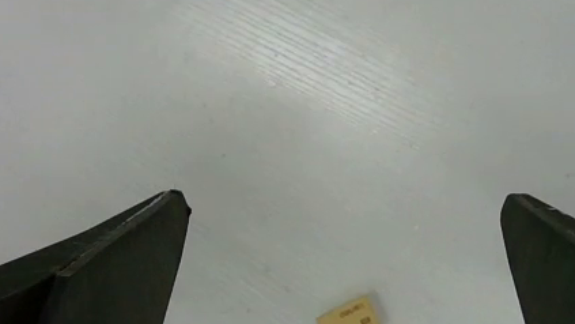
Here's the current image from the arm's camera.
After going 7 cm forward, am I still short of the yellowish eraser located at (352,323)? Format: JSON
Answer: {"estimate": false}
